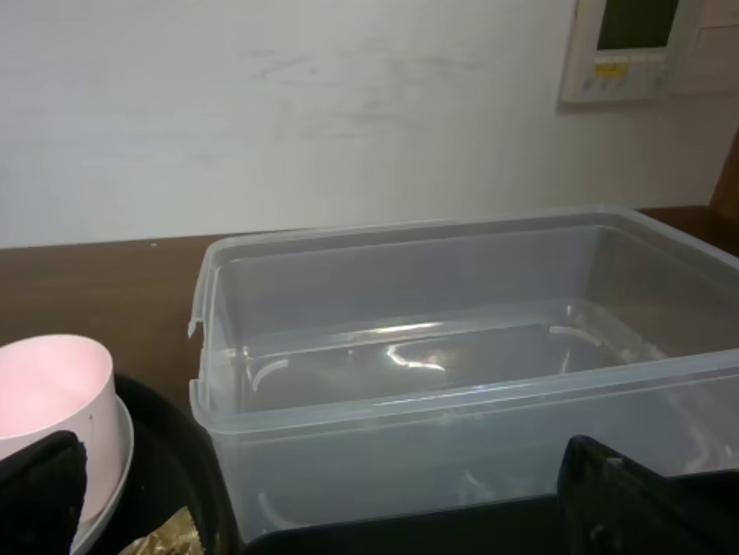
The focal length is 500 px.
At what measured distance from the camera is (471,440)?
0.766ft

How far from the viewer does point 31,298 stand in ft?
1.551

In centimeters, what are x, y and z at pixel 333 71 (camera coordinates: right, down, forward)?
(-4.1, -22.8, 55.0)

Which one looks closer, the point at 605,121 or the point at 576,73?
the point at 576,73

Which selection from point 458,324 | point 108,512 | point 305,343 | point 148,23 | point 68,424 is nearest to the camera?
point 68,424

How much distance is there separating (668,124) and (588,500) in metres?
0.696

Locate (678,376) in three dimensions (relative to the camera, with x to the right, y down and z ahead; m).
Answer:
(0.137, 0.044, 0.237)

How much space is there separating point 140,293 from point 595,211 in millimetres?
418

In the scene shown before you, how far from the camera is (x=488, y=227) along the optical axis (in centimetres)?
39.1

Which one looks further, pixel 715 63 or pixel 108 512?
pixel 715 63

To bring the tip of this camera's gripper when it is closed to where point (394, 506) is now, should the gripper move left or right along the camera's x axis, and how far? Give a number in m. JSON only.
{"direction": "right", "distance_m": 0.022}

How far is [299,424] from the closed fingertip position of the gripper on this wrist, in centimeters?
10.9

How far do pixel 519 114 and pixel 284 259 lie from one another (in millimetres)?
396

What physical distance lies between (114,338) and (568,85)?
559 millimetres

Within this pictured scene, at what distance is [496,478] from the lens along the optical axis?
257 millimetres

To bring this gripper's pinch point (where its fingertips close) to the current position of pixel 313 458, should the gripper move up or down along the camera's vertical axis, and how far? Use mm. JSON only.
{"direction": "down", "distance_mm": 45}

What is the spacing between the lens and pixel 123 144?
21.41 inches

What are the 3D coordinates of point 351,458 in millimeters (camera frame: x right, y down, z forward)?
(-8, 81, 223)

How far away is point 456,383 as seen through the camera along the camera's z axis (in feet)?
1.236

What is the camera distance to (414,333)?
0.420 meters

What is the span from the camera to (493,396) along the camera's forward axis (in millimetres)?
217

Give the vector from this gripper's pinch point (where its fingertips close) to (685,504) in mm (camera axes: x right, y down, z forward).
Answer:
(52, -4, -24)

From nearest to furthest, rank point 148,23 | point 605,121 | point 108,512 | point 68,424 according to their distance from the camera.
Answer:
point 68,424, point 108,512, point 148,23, point 605,121

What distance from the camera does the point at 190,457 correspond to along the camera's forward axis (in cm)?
29.0

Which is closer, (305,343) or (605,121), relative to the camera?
(305,343)

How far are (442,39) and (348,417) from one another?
482 millimetres

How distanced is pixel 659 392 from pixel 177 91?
1.690 feet
